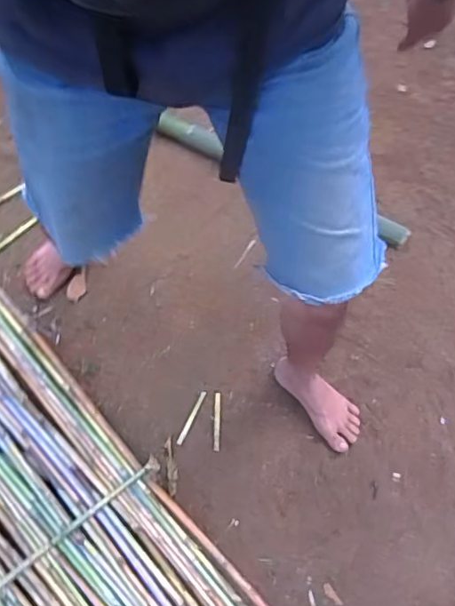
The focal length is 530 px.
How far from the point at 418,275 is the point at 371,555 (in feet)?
2.127

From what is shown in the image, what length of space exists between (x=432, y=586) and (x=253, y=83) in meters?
0.962

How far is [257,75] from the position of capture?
54.7 centimetres

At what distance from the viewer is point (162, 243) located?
4.455ft

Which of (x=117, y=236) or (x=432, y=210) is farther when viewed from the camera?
(x=432, y=210)

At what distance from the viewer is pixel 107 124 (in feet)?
2.066

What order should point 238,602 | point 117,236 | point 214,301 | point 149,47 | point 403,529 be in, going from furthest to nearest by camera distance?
point 214,301, point 403,529, point 238,602, point 117,236, point 149,47

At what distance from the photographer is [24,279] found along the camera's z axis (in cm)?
135.6

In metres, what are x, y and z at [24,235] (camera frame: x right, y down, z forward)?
(-0.507, -0.153, 1.386)

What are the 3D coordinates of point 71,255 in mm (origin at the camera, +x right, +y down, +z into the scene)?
(-233, -63, 824)

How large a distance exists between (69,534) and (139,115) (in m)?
0.767

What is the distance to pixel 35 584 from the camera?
952 mm

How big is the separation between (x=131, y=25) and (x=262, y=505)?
893 millimetres

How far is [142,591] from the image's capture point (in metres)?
0.936

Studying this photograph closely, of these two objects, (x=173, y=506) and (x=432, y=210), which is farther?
(x=432, y=210)

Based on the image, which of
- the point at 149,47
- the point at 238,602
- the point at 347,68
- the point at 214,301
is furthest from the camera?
the point at 214,301

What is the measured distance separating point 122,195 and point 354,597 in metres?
0.852

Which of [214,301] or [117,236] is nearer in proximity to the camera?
[117,236]

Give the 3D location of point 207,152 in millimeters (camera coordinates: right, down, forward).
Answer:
(-53, -381, 1501)

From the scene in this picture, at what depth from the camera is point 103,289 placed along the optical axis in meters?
1.310

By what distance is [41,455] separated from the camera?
104.7 centimetres

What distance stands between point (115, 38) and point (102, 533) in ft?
2.751

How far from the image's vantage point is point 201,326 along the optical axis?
1252 millimetres
